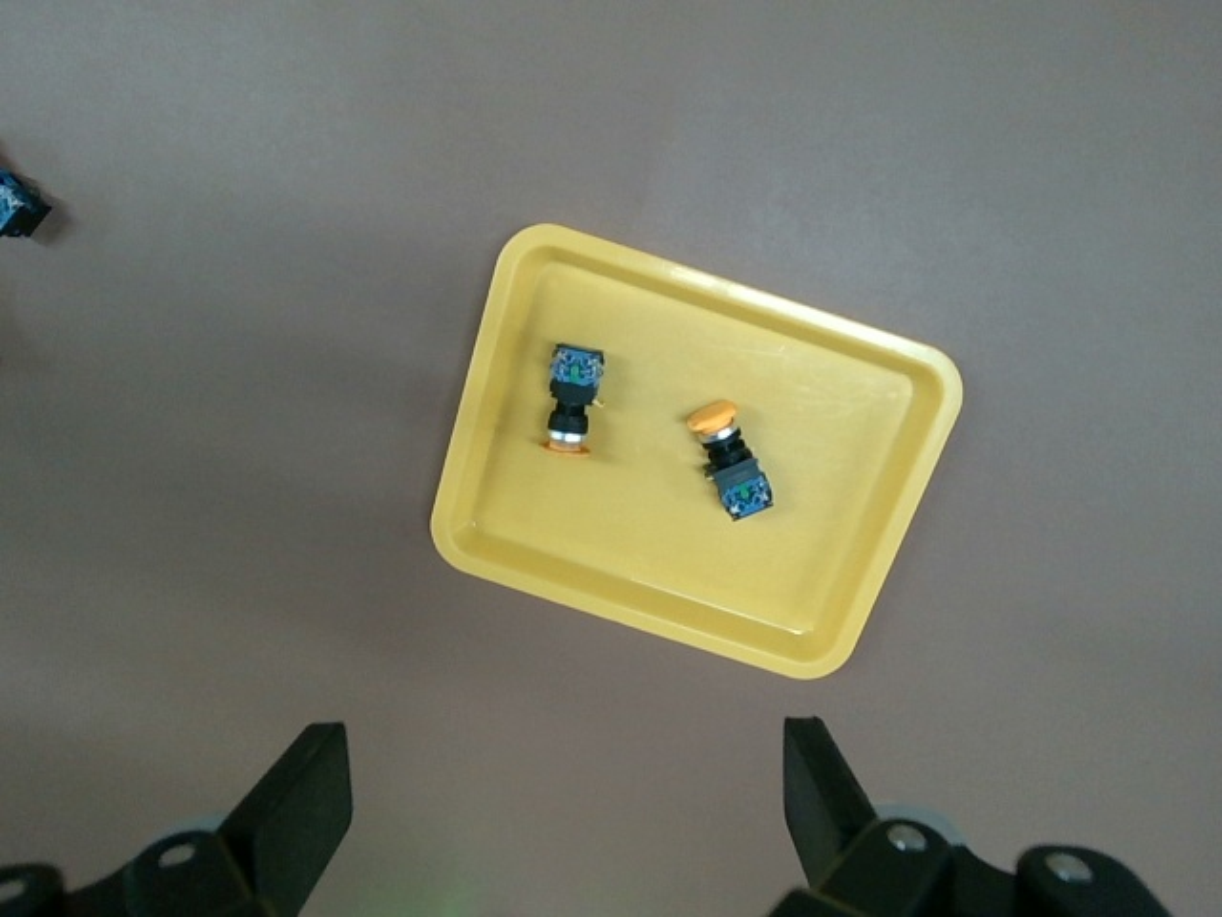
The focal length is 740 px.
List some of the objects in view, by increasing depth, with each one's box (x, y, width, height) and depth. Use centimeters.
- small black plastic part: [701, 428, 51, 48], 52.2 cm
- small black plastic part: [548, 403, 42, 33], 52.3 cm
- yellow tray: [432, 225, 530, 453], 53.7 cm

